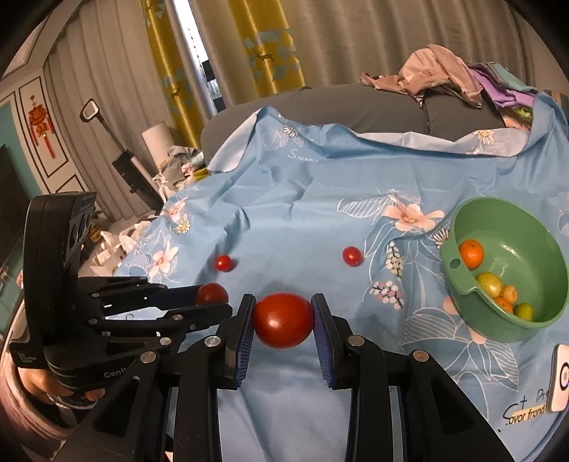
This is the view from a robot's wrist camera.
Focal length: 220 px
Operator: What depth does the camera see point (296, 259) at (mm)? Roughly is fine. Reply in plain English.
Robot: 330 millimetres.
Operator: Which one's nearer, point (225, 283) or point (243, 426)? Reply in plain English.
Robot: Point (243, 426) sits closer.
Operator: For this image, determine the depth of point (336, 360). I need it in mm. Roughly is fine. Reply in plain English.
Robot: Around 70 millimetres.
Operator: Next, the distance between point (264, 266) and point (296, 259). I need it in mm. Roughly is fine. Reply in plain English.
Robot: About 51 millimetres apart.
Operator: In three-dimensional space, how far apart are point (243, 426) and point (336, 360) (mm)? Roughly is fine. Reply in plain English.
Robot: Roughly 180 millimetres.
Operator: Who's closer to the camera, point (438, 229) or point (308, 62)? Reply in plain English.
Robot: That's point (438, 229).
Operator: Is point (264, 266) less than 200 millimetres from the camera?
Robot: No.
